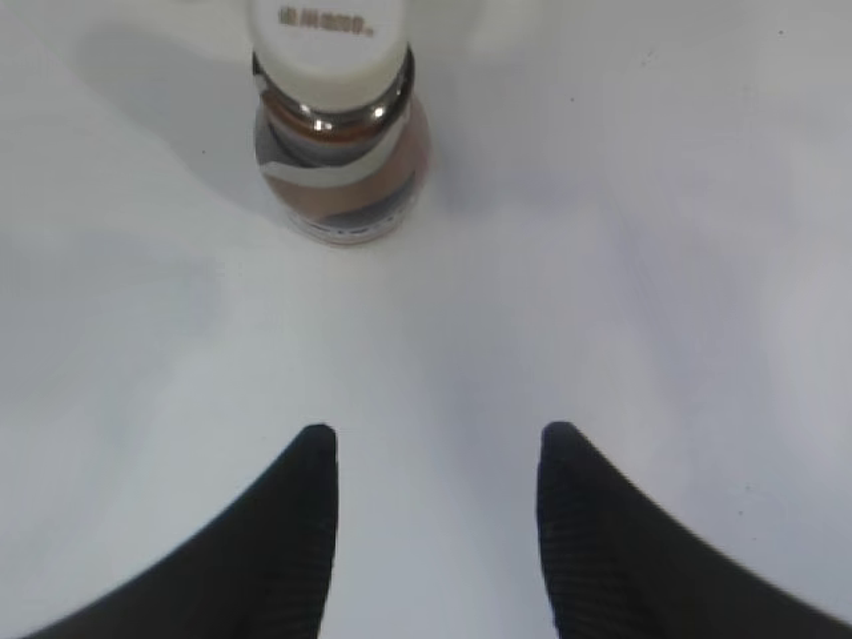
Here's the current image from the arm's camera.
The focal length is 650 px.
(1) How far ahead along the tool axis is the bottle from the TCP?
[1] 0.094 metres [2] 0.060 metres [3] 0.038 metres [4] 0.146 metres
Solution: 2
(2) side-to-side offset of the bottle from fingertips
[1] left: 0.023 metres [2] right: 0.023 metres
Solution: 1
(3) For alignment with the bottle, how much vertical motion in the tool frame does the gripper need?
[1] up: 0.054 metres [2] down: 0.054 metres
Solution: 1
